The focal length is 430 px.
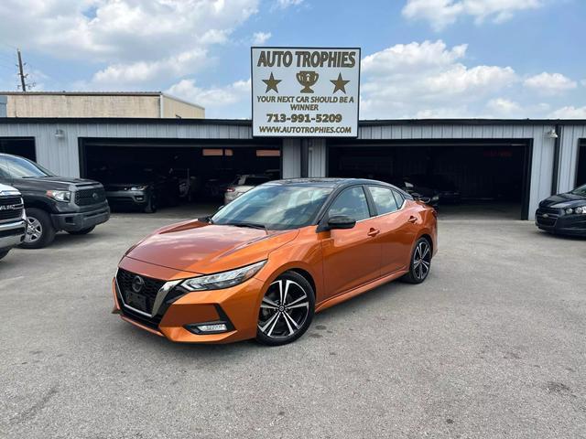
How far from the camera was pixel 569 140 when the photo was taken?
13492 millimetres

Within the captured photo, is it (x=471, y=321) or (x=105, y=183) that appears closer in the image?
(x=471, y=321)

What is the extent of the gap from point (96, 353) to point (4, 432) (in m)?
1.07

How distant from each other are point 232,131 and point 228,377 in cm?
1183

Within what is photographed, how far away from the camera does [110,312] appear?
4.62 metres

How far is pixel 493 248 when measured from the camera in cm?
883

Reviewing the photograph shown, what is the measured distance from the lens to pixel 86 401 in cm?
286

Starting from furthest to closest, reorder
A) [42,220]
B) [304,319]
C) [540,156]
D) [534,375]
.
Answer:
1. [540,156]
2. [42,220]
3. [304,319]
4. [534,375]

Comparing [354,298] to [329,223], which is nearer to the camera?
[329,223]

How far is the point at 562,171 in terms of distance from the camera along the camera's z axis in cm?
1358

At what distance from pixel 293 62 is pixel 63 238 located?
27.1 feet

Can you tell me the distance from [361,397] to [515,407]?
1002 mm

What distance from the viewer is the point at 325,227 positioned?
420 centimetres

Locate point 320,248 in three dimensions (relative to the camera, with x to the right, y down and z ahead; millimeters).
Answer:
(264, 273, 4078)

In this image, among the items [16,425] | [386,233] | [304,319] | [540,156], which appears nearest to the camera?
[16,425]

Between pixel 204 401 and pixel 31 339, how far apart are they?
2.02 m

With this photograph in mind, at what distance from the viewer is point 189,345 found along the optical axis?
145 inches

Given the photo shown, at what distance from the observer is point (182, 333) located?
332 centimetres

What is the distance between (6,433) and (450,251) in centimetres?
764

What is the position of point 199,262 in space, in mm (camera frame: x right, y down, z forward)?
(-750, 340, 3445)

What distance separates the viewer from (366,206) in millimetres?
5043

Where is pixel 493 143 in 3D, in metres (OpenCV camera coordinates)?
(6.94, -2.64, 14.88)
